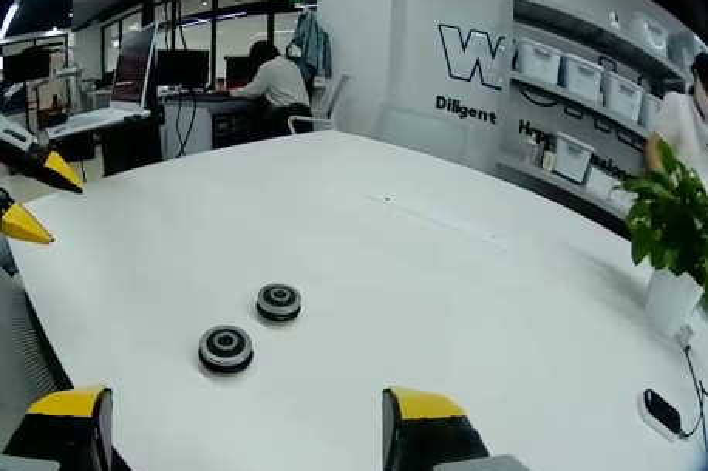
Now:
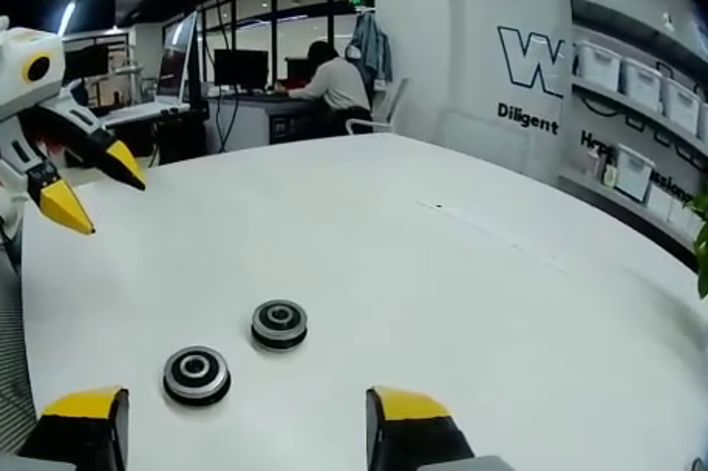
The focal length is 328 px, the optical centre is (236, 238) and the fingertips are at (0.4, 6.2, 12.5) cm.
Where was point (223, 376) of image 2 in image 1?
[248, 347]
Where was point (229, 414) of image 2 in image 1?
[255, 376]
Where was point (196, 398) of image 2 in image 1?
[227, 365]
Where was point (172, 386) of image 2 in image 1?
[207, 357]
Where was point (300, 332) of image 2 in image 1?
[296, 308]
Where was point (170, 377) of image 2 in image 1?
[205, 350]
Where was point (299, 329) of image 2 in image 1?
[295, 305]
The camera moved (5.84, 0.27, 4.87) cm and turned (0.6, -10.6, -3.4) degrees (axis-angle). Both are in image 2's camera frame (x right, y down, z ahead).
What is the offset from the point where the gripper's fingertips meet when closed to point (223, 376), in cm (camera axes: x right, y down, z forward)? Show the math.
In image 1: (248, 347)
Lens distortion: small
Without the rotation = (248, 347) rotated by (-0.6, 10.6, 3.4) degrees = (303, 356)
Parallax in x = 303 - 223 = 80 px
Pixels from centre = 303 - 236 = 67 px
Depth = (focal length · move right - pixels from centre · move ahead) / parallax = (328 · 5.84 - 67 · 4.87) / 80 = (1915.52 - 326.29) / 80 = 1589.23 / 80 = 19.9 cm
Right of the camera ≈ -0.9 cm
Down from the camera ≈ 8.9 cm
Offset = (right, down, depth) - fingertips = (-0.9, 8.9, 19.9) - (0.4, 6.2, 12.5) = (-1.3, 2.7, 7.4) cm
Between the fingers? no
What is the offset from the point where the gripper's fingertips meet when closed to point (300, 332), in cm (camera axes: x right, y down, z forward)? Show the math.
In image 1: (296, 308)
Lens distortion: small
Without the rotation = (296, 308) rotated by (-0.6, 10.6, 3.4) degrees = (357, 321)
Parallax in x = 357 - 300 = 57 px
Pixels from centre = 357 - 236 = 121 px
Depth = (focal length · move right - pixels from centre · move ahead) / parallax = (328 · 5.84 - 121 · 4.87) / 57 = (1915.52 - 589.27) / 57 = 1326.25 / 57 = 23.3 cm
Right of the camera ≈ 4.7 cm
Down from the camera ≈ 7.0 cm
Offset = (right, down, depth) - fingertips = (4.7, 7.0, 23.3) - (0.4, 6.2, 12.5) = (4.3, 0.8, 10.8) cm
Between the fingers? no
